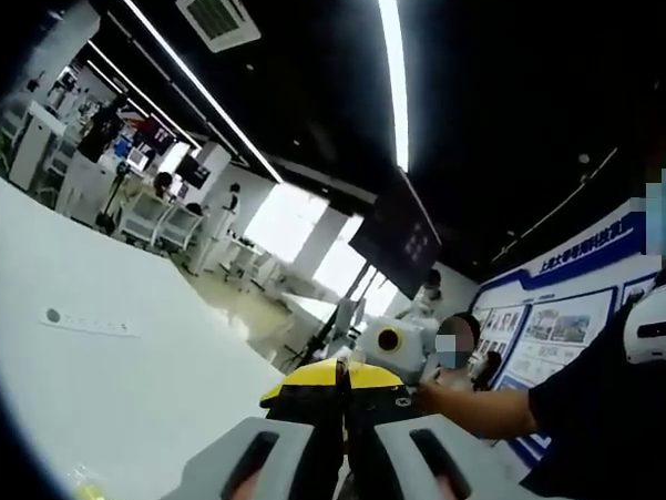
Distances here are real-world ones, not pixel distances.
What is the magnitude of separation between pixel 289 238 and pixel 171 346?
5.039m

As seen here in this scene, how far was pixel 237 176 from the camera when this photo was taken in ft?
20.195

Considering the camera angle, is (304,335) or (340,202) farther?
(340,202)

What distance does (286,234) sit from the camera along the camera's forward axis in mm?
5496

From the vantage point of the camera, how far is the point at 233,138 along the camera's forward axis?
16.817 feet

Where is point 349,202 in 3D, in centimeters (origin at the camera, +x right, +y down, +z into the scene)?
(37.4, -108.4, 525.7)

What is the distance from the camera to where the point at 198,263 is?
322.0cm

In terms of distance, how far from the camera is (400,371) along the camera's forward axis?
0.204 meters

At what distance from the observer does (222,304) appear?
2990mm

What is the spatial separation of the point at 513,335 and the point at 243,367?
249.3 cm

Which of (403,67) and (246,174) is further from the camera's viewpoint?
(246,174)

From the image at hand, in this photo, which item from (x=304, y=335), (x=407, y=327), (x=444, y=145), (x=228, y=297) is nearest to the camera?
(x=407, y=327)

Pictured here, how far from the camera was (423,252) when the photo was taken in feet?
3.475

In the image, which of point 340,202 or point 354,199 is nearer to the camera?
point 354,199

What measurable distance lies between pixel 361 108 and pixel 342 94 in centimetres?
27.9

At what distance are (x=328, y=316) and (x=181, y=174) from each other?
2897mm

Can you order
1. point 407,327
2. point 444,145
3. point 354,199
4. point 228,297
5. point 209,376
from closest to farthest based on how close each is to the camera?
point 407,327 → point 209,376 → point 444,145 → point 228,297 → point 354,199

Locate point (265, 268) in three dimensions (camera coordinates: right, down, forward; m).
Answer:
(-1.429, 0.396, 4.811)

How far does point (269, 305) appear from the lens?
4545 millimetres

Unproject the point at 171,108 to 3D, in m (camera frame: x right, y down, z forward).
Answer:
(-4.326, -3.727, 4.232)

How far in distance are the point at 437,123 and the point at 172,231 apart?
334.8 centimetres

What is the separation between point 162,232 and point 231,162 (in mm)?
4688

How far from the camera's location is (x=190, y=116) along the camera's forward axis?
4659 mm
